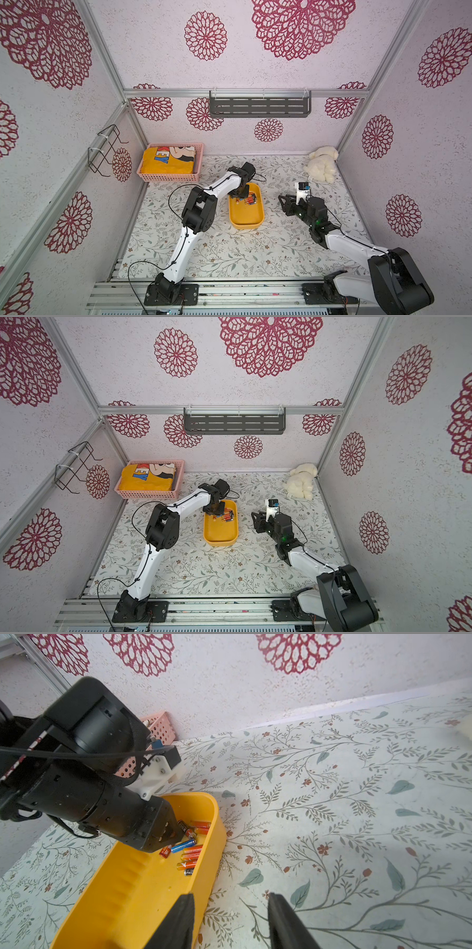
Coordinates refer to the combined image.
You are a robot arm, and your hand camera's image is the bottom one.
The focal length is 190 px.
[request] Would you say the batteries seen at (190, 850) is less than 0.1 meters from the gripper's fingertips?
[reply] No.
